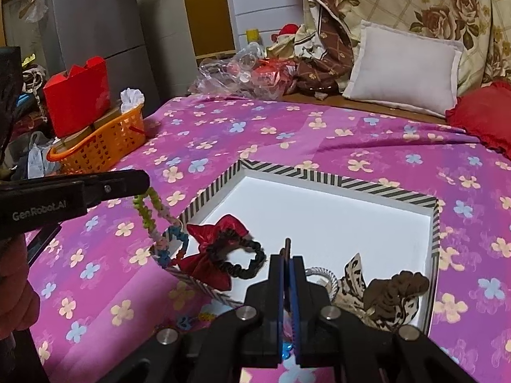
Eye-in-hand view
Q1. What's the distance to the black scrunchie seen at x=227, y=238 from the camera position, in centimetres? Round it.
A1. 30 centimetres from the camera.

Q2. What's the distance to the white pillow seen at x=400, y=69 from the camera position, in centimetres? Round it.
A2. 72 centimetres from the camera.

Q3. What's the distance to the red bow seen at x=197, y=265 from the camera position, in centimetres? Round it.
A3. 28 centimetres from the camera.

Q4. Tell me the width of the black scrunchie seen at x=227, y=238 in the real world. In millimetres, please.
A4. I'd say 65 millimetres.

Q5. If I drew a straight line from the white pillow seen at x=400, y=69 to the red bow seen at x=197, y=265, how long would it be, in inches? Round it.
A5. About 34 inches.

